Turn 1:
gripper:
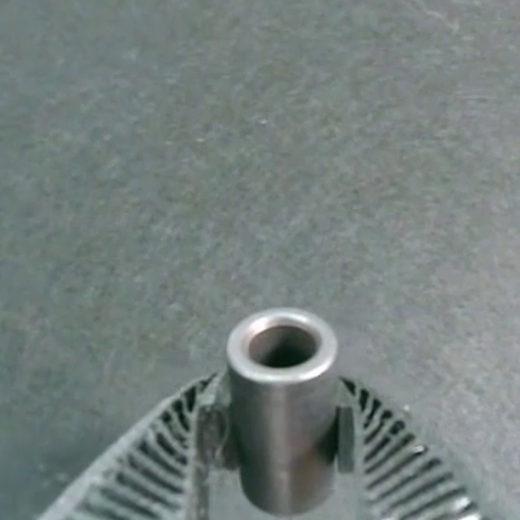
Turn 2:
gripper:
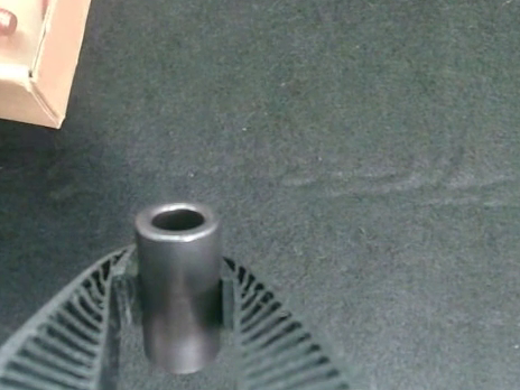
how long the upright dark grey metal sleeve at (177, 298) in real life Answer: About 4.2cm.
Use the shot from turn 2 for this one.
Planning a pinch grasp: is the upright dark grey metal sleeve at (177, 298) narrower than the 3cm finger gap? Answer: Yes.
